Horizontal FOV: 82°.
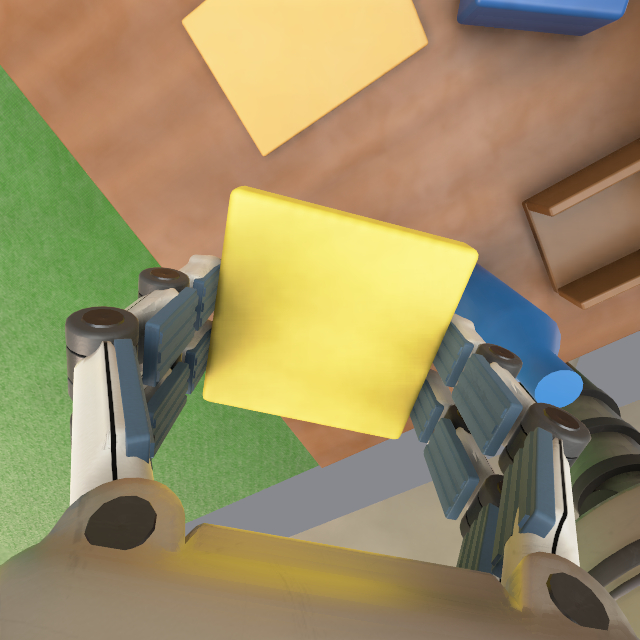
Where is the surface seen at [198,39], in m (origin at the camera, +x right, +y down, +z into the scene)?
(-0.084, -0.194, 0.256)

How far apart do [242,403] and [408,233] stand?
0.096 meters

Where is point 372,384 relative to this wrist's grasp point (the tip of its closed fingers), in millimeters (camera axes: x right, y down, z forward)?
(21, 14, 5)

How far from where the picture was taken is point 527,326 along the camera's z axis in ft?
0.704

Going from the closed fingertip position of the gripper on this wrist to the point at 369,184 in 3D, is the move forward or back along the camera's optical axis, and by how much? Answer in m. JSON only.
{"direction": "forward", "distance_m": 0.148}

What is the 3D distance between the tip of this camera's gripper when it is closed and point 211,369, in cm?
4.6

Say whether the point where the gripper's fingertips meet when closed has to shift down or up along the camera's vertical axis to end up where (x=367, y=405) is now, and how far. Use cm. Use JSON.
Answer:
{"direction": "down", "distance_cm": 2.4}

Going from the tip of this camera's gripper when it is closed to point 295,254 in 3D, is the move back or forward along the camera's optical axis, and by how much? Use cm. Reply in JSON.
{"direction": "back", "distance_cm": 1.8}

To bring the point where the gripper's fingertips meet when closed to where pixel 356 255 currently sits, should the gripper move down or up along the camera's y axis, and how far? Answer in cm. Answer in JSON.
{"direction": "up", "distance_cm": 3.5}

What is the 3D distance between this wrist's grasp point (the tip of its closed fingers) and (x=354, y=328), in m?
0.016

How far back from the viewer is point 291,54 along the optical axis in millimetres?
258

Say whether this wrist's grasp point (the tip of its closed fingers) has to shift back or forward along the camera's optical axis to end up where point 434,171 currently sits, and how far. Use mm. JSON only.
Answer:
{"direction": "forward", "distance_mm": 143}

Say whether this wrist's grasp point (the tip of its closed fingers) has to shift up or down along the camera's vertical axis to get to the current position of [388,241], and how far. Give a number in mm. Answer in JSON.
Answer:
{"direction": "up", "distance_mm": 40}

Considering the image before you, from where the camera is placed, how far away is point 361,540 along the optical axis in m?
1.442

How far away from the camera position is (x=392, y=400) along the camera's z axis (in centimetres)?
15.6

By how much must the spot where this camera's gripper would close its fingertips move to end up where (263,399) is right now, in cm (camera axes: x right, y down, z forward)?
(-2.5, 2.1, 0.9)

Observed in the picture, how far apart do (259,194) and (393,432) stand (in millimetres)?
113

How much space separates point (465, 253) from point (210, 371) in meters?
0.108

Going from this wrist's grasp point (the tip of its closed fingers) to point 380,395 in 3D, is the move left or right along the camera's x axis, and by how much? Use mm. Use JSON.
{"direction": "right", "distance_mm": 24}

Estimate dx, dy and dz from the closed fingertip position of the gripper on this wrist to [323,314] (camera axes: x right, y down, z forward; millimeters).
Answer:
(0, -15, -8)
